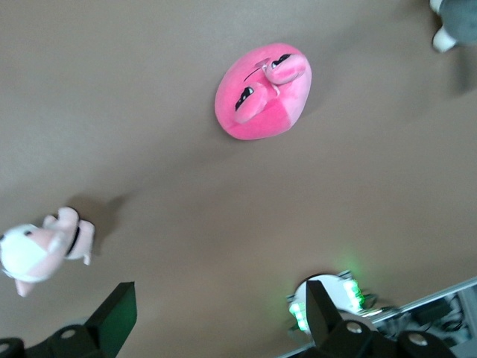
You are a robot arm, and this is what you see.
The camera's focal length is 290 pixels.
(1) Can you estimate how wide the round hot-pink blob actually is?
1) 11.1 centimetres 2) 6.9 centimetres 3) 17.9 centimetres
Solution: 3
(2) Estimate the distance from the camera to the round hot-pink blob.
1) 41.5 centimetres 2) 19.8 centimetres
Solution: 1
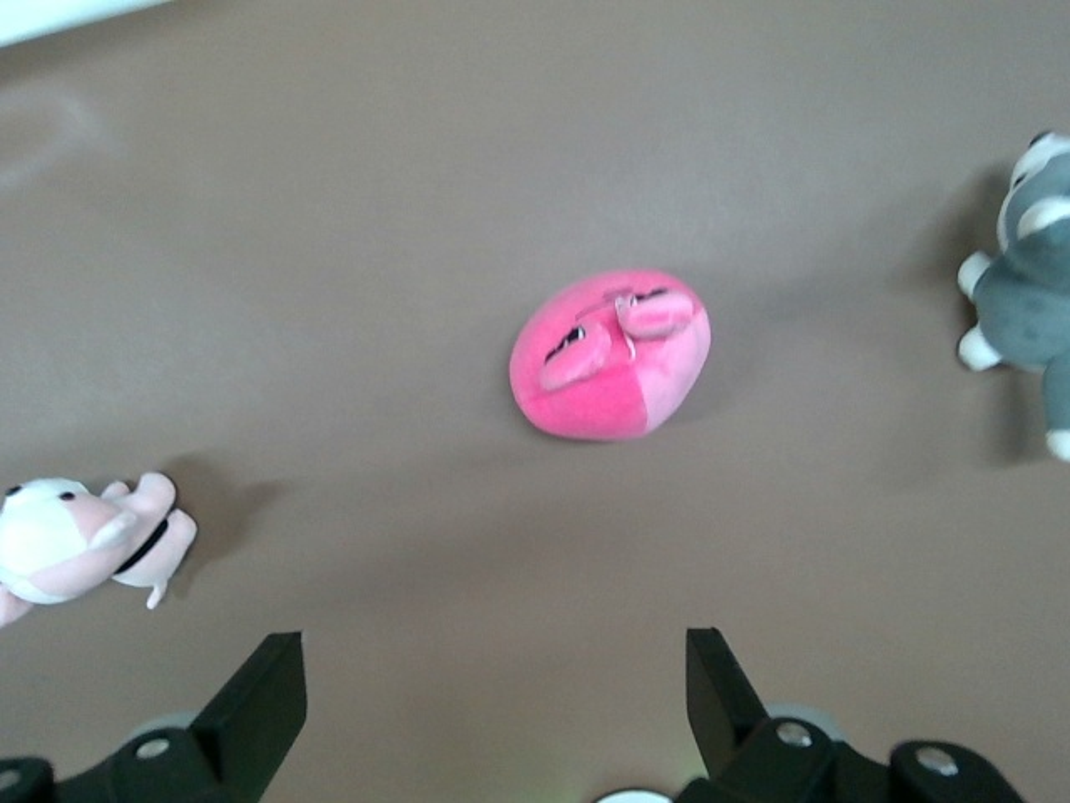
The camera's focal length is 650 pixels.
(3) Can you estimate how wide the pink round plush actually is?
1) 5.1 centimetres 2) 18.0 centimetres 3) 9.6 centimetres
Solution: 2
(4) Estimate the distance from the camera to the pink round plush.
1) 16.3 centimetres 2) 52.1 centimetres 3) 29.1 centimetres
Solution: 2
